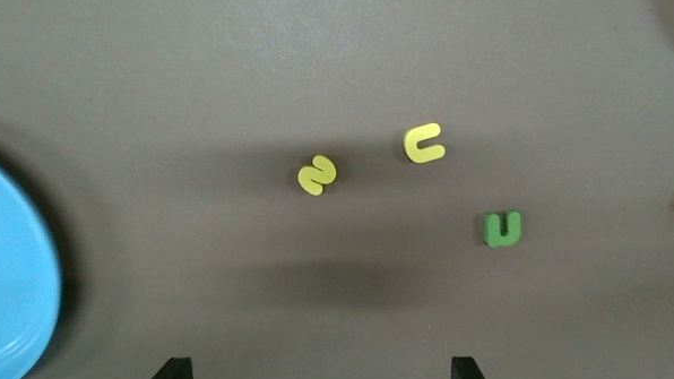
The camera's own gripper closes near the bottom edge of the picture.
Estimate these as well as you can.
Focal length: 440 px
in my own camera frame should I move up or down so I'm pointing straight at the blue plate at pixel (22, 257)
up

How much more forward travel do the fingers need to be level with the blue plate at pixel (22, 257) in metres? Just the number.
0.116

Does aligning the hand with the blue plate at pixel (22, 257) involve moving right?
no

